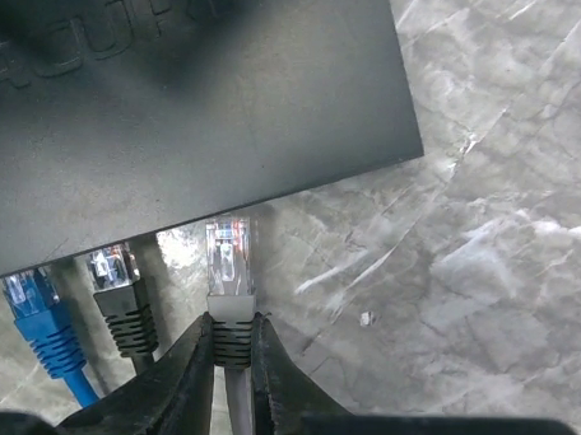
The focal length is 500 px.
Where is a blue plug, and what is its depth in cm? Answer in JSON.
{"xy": [41, 314], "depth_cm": 14.5}
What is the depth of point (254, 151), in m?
0.121
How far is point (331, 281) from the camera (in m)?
0.151
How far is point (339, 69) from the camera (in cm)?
11.4
